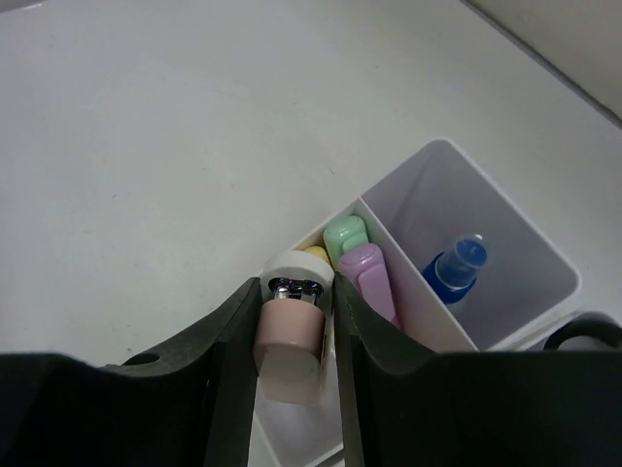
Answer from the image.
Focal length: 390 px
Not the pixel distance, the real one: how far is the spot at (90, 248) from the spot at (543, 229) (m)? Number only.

0.373

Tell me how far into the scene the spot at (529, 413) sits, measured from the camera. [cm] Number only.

3.1

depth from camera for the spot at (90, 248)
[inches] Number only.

12.1

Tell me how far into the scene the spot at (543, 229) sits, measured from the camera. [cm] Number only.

31.8

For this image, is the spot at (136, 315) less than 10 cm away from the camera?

No.

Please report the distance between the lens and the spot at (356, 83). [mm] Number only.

397

